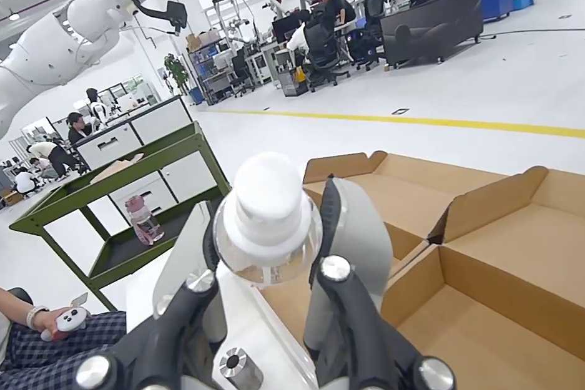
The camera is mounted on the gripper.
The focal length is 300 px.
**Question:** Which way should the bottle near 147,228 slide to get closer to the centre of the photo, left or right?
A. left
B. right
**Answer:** B

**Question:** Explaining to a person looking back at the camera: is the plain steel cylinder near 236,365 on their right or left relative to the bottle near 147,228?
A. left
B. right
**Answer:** A

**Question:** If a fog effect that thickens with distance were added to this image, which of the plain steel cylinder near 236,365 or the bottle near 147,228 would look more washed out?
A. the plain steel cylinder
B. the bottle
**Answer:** B

